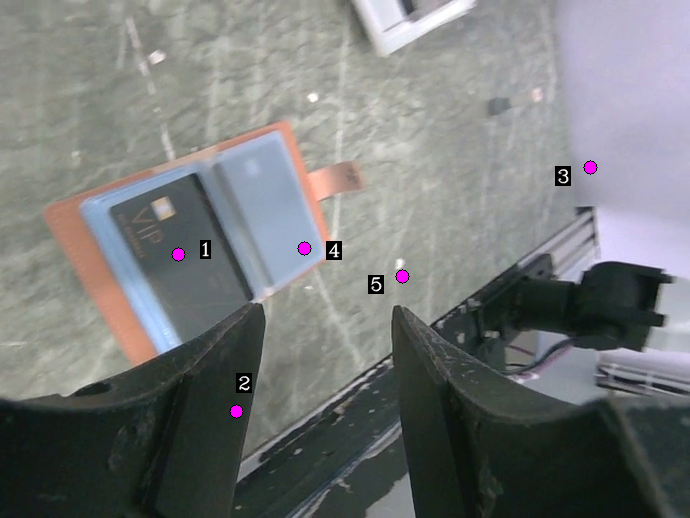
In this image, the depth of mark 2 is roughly 10.8 centimeters.
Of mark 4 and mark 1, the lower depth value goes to mark 1.
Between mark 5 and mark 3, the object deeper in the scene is mark 3.
